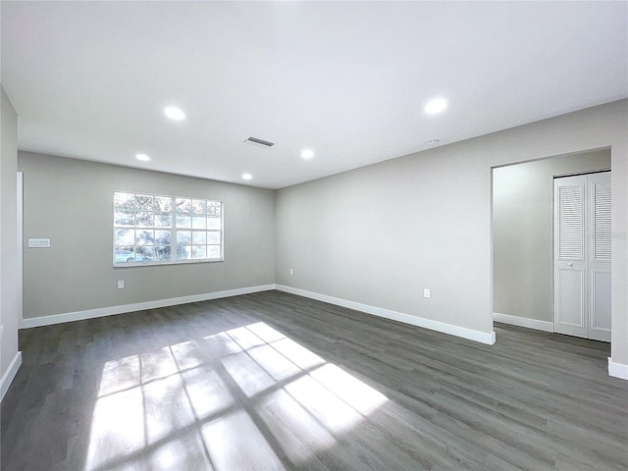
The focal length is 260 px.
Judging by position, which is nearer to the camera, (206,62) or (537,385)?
(206,62)

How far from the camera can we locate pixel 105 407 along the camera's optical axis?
195 centimetres

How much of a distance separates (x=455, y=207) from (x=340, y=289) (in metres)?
2.53

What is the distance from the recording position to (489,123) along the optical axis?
2846 mm

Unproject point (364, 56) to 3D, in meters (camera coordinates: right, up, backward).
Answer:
(0.35, 1.24, -1.79)

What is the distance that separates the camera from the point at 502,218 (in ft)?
13.2

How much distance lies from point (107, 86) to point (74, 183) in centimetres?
291

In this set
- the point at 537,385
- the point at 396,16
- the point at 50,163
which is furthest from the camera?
the point at 50,163

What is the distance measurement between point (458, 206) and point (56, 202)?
5.92m

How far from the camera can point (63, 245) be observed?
158 inches

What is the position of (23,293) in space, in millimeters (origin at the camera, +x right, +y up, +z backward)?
(-4184, -840, -3709)

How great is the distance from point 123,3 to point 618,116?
398 cm

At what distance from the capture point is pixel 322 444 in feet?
5.25

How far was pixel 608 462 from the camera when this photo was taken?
1.47 metres

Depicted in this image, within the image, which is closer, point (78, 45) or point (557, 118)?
point (78, 45)

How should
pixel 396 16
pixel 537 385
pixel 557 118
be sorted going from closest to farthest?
1. pixel 396 16
2. pixel 537 385
3. pixel 557 118

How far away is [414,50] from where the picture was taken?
5.68 ft

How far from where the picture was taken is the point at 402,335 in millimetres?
3436

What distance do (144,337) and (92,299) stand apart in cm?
166

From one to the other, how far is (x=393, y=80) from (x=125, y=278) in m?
5.08

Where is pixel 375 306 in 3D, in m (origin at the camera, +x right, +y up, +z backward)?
(1.04, -1.21, -4.39)

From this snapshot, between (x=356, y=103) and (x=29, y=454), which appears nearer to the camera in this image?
(x=29, y=454)

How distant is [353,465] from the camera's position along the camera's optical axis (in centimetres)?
145
